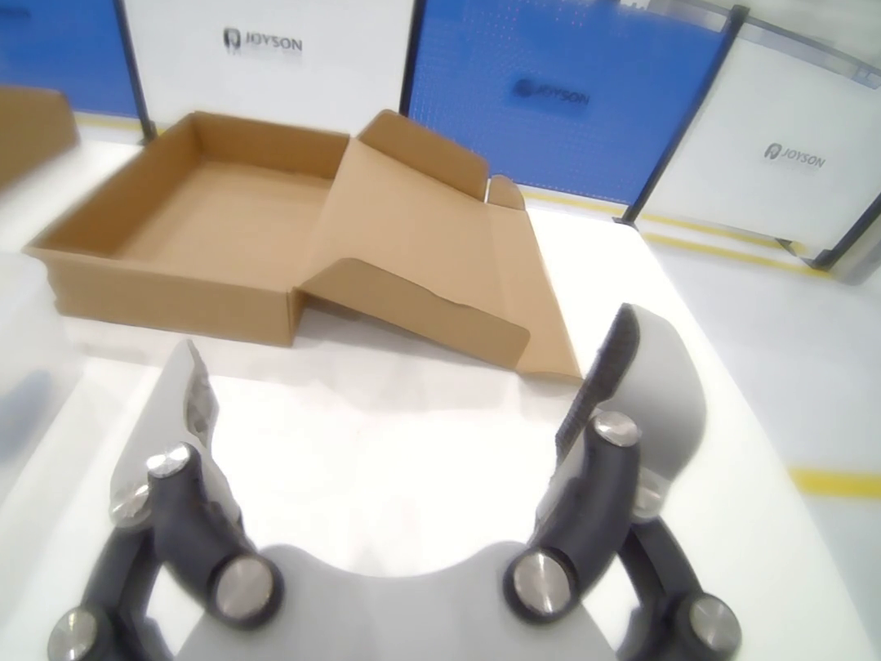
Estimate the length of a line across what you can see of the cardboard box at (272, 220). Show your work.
Actual span ≈ 49.0 cm
Edges: (88, 199), (538, 252)
Apparent span = sqrt((538 - 88)^2 + (252 - 199)^2) = 453 px
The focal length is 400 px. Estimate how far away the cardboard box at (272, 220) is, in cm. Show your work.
Distance = focal length * actual span / apparent span = 400 * 49.0 / 453 = 43.3 cm
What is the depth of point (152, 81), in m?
2.141
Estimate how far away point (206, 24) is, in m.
1.931
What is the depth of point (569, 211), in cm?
243.5
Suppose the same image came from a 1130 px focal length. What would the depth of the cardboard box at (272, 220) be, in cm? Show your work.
Distance = focal length * actual span / apparent span = 1130 * 49.0 / 453 = 122.2 cm
